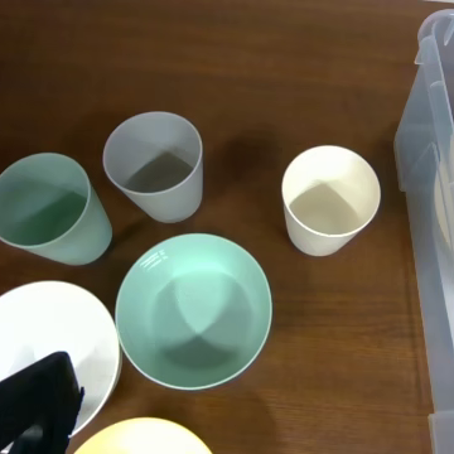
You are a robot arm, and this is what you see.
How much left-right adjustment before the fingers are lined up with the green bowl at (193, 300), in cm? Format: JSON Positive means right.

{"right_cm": -7.4}

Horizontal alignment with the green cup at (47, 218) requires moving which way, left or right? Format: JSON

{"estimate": "left"}

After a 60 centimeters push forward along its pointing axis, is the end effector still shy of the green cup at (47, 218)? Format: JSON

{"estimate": false}

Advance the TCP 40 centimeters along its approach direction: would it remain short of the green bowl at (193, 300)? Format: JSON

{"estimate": false}

